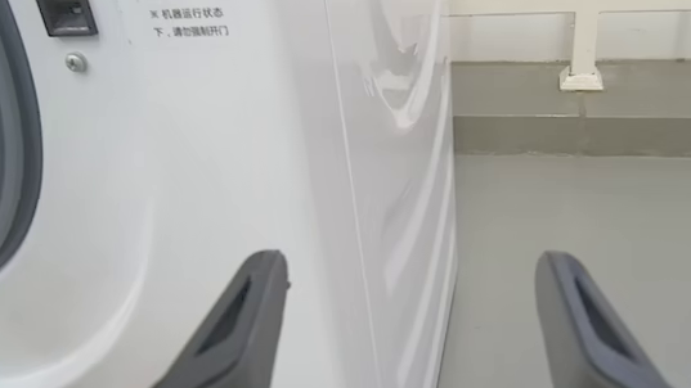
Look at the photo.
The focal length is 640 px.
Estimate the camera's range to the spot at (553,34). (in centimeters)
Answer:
120.9
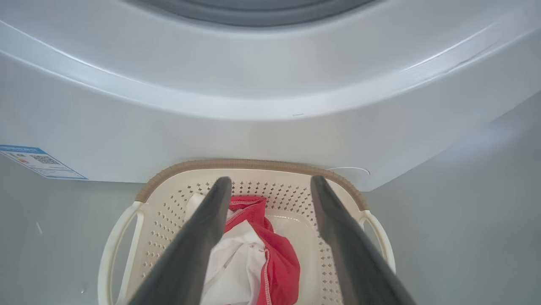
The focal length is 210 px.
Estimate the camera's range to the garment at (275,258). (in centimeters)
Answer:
26.5
